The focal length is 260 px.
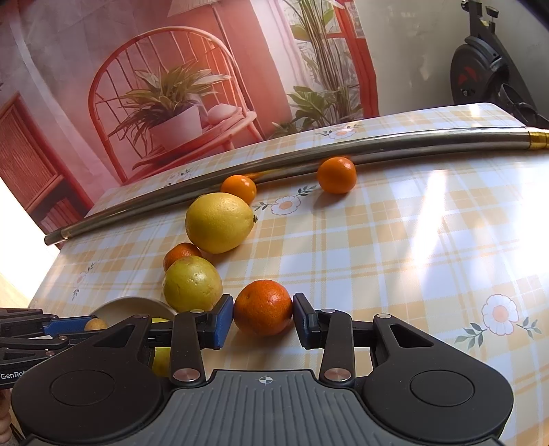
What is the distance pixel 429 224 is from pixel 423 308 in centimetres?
7.7

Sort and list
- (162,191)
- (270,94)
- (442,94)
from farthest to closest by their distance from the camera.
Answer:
(442,94), (270,94), (162,191)

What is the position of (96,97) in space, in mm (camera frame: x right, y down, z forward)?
(-418, -357, 466)

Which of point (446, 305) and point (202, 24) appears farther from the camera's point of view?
point (202, 24)

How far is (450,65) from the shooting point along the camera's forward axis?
0.813m

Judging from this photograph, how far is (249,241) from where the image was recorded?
0.797ft

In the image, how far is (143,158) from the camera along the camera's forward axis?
622 millimetres

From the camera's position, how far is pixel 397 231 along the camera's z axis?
18.7 cm

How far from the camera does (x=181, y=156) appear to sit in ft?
2.158

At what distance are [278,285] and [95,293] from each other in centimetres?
27.1

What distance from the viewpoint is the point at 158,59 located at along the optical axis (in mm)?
482

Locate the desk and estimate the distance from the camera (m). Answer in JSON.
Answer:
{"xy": [395, 240], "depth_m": 0.182}

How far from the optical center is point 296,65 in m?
0.636

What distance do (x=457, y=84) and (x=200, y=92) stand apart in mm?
1137

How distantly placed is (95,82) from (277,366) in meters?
0.697

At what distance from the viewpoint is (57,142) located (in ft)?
1.548

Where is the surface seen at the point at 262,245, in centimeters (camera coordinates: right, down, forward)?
(-0.1, 0.5, 23.2)

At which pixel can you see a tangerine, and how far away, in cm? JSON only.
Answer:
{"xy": [263, 311], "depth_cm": 12.8}

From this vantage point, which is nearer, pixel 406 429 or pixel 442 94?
pixel 406 429
